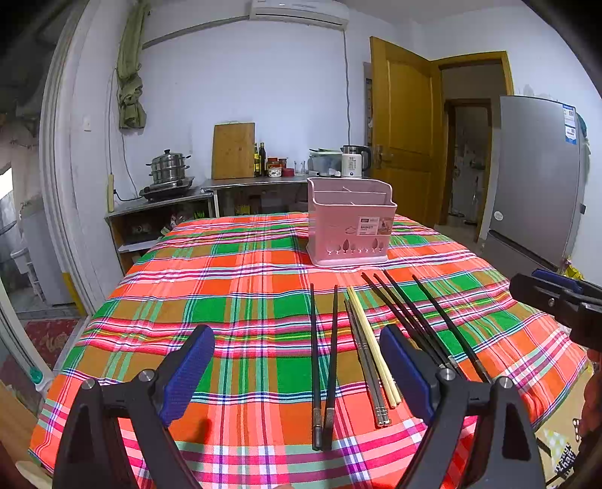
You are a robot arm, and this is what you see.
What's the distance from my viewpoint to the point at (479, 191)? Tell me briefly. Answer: Around 299.6 cm.
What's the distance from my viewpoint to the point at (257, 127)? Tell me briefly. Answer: Around 155.5 cm.
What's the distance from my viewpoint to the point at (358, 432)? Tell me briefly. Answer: Around 14.6 cm.
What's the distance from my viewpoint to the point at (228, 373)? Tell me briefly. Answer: Around 20.1 cm.
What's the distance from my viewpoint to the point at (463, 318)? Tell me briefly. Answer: Around 25.8 cm.
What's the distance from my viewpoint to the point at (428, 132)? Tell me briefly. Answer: Around 156.5 cm.
